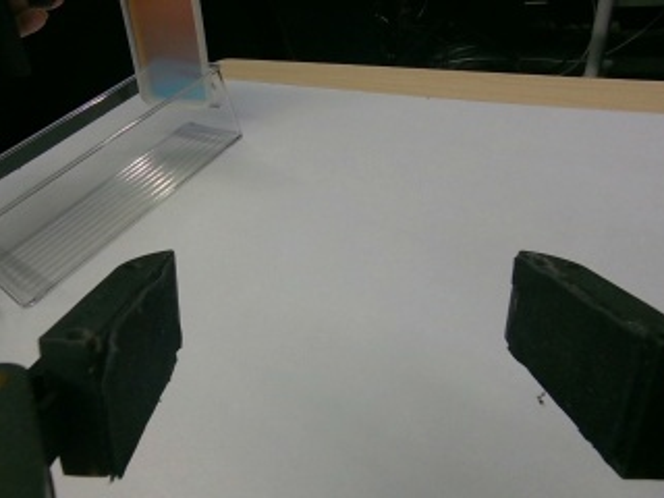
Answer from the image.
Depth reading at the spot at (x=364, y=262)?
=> roughly 29.3 cm
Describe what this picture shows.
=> A gripper's two dark jaws are held open over a white tabletop with a wooden edge, with a clear plastic tray and an upright panel with an orange-to-blue gradient at the upper left.
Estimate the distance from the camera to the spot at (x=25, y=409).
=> roughly 5.3 cm
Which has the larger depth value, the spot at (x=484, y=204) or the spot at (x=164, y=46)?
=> the spot at (x=164, y=46)
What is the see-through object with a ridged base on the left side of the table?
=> It is a clear plastic tray or holder.
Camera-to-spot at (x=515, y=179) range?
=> roughly 32.0 cm
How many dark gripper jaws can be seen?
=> Two jaws
